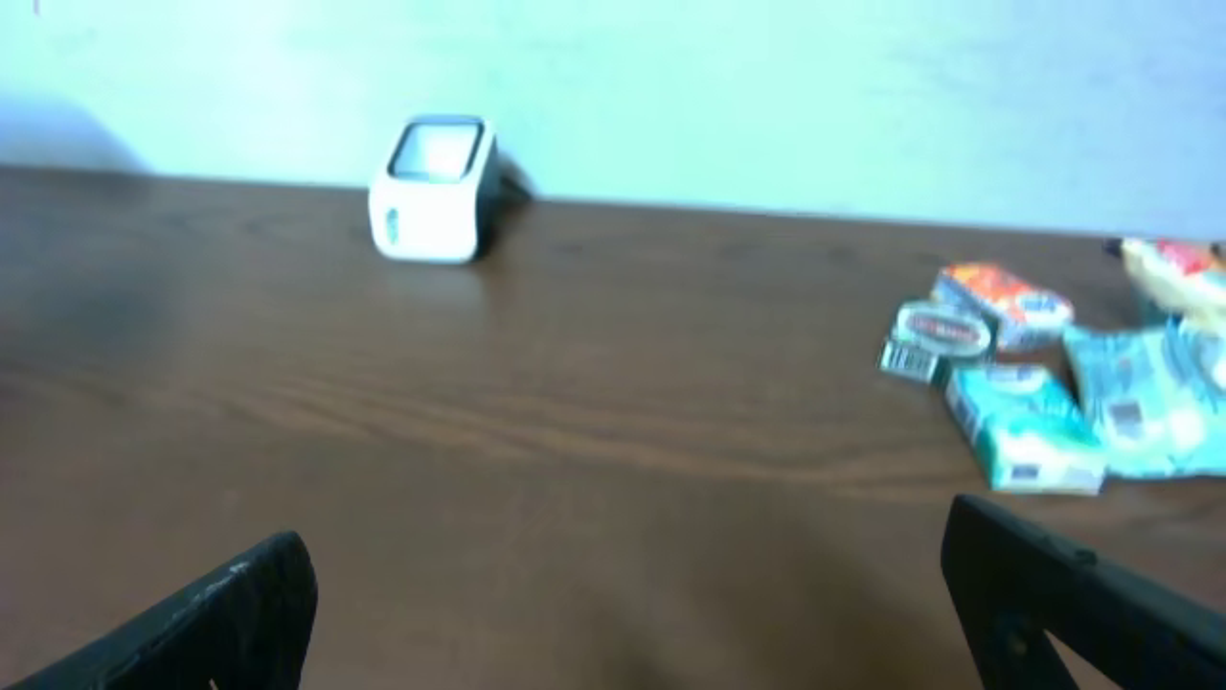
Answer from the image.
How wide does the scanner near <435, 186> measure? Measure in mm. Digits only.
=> 89
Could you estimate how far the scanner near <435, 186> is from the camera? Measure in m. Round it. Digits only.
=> 0.48
